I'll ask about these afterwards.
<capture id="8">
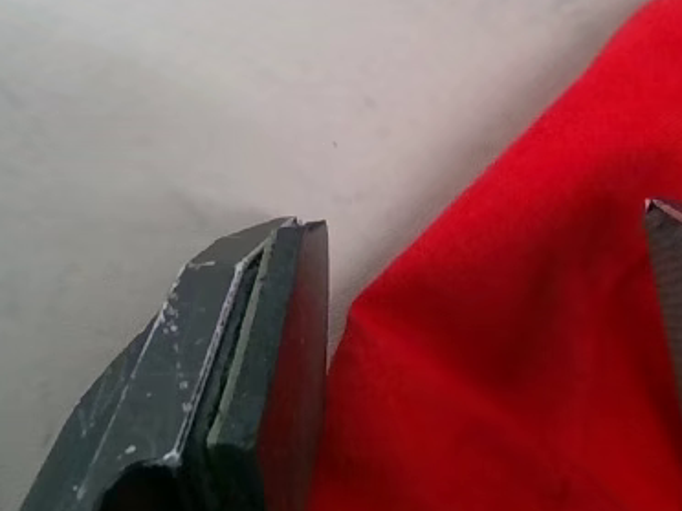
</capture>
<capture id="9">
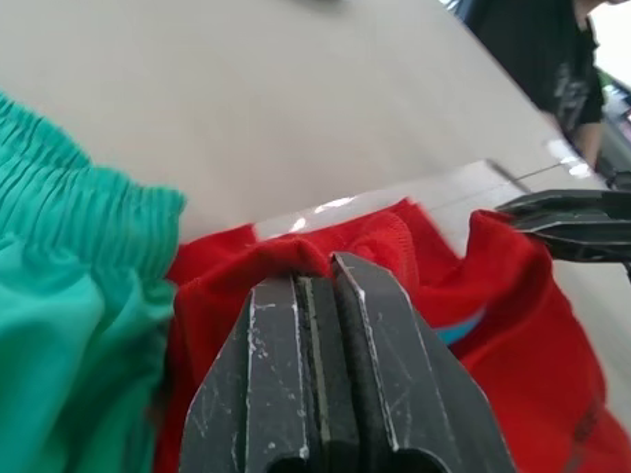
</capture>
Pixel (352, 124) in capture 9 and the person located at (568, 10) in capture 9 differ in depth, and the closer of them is pixel (352, 124) in capture 9.
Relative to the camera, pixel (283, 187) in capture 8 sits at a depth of eleven centimetres.
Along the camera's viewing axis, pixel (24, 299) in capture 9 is ten centimetres out.
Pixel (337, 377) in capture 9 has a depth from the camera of seven centimetres.
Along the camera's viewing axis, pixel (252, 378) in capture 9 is six centimetres out.
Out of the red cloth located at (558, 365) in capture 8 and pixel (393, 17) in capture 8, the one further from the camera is pixel (393, 17) in capture 8.
